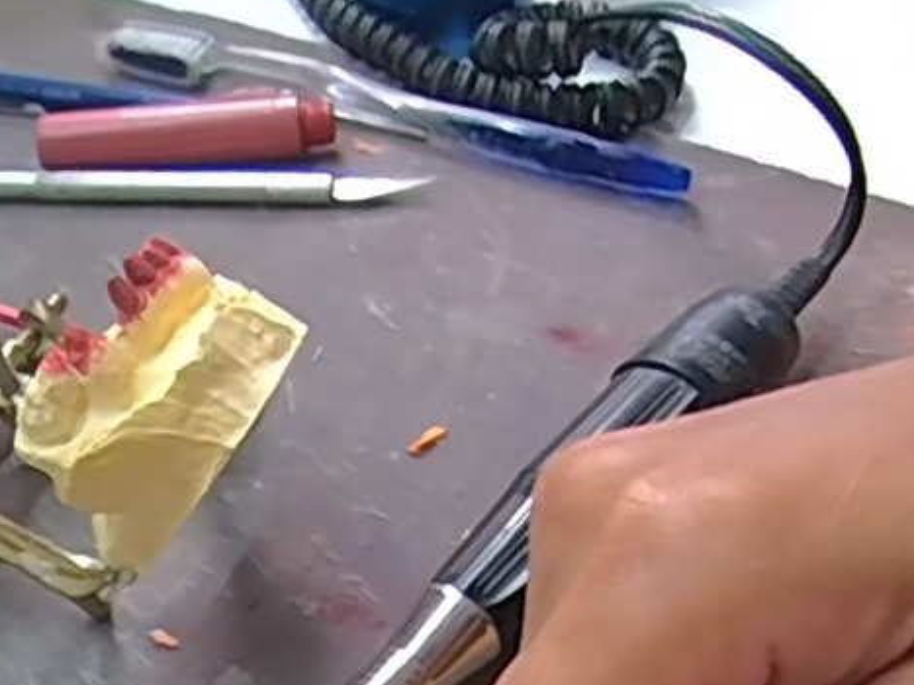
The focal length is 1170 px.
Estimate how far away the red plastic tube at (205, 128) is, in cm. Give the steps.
Endpoints: (35, 141), (337, 128)
Actual size ~ 8.9 cm
Size in the image = sqrt((337 - 35)**2 + (141 - 128)**2) = 302 px
Depth = focal length * actual size / size in the image = 1170 * 8.9 / 302 = 34.5 cm
